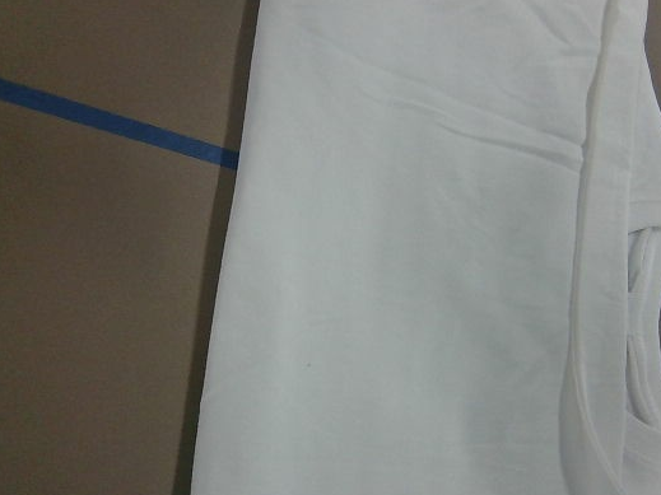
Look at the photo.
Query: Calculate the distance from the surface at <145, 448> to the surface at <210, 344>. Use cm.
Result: 6
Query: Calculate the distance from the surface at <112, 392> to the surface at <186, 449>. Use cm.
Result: 5
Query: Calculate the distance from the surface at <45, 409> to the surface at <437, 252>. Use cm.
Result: 22
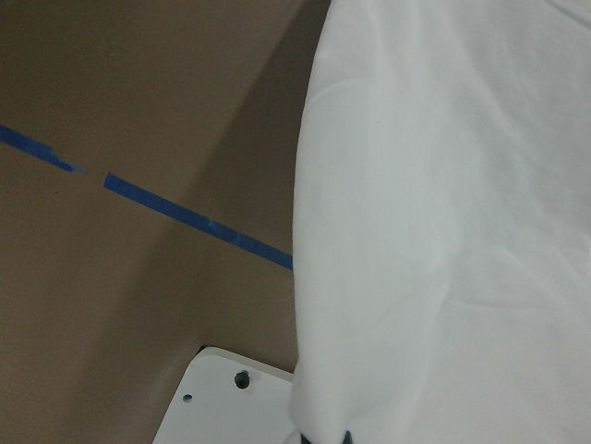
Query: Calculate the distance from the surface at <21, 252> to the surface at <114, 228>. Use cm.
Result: 6
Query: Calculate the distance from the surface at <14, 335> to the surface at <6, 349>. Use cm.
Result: 1
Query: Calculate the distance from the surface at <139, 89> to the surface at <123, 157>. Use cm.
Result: 5
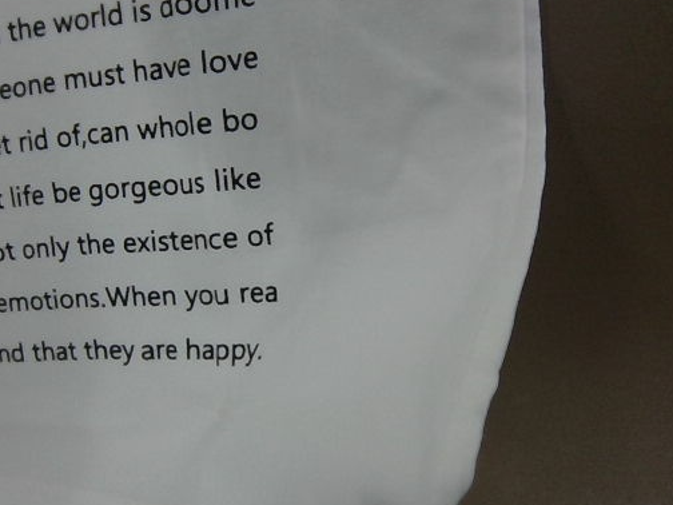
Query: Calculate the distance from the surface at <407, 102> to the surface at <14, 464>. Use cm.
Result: 24
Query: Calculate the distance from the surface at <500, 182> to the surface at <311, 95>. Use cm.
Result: 8
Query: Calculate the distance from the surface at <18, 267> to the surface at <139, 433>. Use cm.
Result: 9
